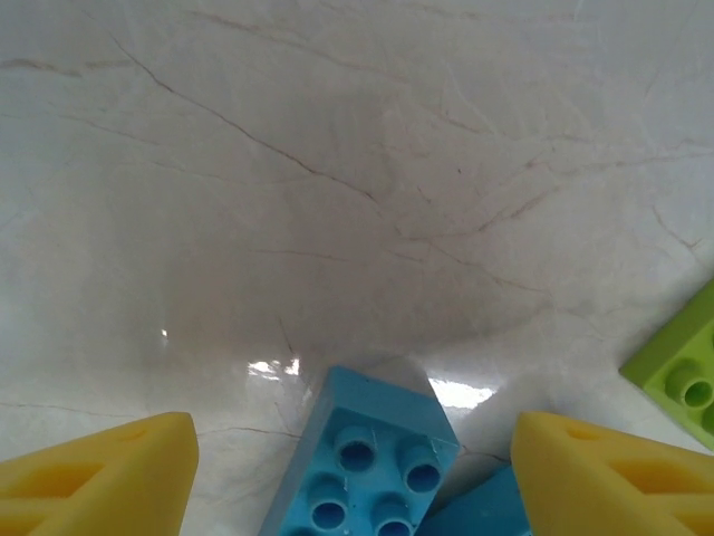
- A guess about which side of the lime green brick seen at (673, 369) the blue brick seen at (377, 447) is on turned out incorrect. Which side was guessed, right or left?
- right
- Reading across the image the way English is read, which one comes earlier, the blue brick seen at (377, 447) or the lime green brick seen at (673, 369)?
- the blue brick
